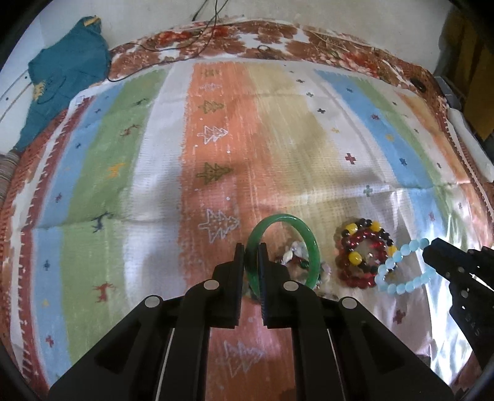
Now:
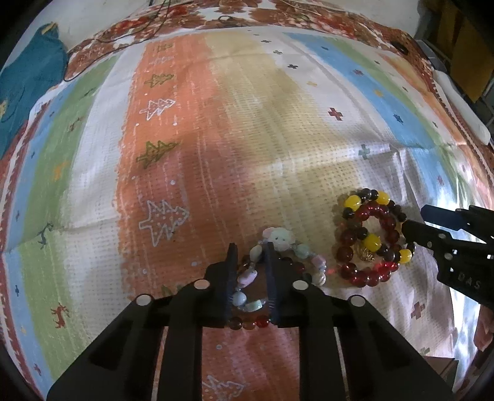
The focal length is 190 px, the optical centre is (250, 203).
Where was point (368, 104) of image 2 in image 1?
[378, 149]
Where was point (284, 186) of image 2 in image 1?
[307, 211]
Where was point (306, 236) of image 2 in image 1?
[319, 249]
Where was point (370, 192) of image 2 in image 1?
[365, 221]
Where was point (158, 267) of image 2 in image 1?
[212, 258]
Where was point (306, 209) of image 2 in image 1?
[320, 230]
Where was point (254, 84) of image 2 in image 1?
[290, 126]
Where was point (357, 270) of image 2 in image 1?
[351, 276]
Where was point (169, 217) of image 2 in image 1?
[223, 223]
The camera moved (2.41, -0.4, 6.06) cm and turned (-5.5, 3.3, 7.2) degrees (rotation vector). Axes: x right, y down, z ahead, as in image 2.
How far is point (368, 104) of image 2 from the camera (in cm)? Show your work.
Same point in image 1: (378, 149)
Lens distortion: too large to triangulate
Depth ~ 20.2 cm
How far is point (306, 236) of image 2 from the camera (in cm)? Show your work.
Same point in image 1: (319, 249)
Lens distortion: too large to triangulate
Depth ~ 13.3 cm
